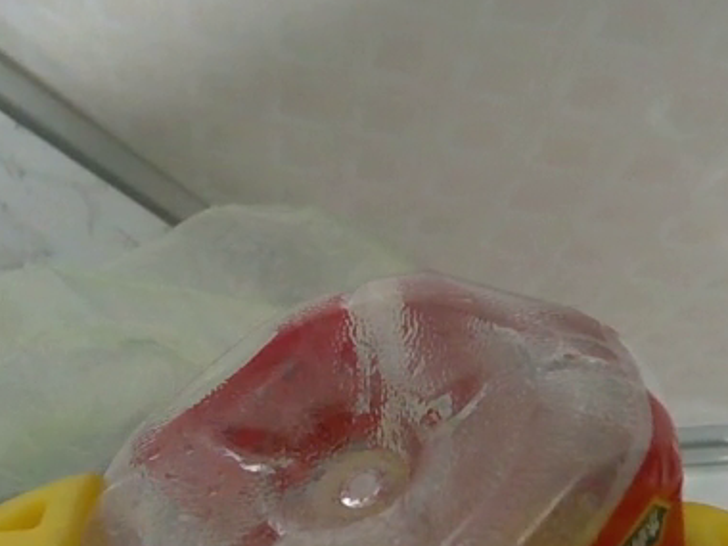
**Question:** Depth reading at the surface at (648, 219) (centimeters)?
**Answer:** 43 cm

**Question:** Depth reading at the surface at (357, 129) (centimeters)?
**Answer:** 42 cm

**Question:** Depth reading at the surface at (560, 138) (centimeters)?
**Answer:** 39 cm

